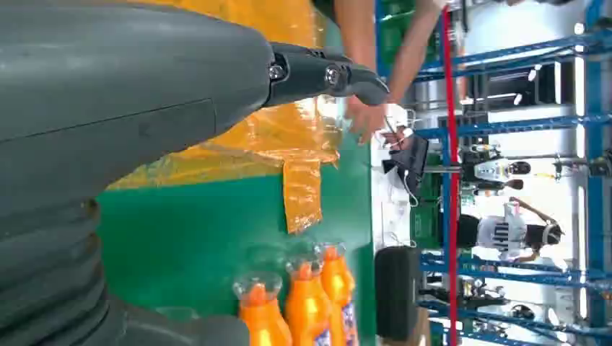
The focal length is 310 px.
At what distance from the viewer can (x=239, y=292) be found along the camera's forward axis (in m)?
0.394

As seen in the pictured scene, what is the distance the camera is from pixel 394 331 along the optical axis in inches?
33.83

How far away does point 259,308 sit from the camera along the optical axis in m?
0.383

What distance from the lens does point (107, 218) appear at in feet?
0.908

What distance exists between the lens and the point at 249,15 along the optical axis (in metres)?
0.488

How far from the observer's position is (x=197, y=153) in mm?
366
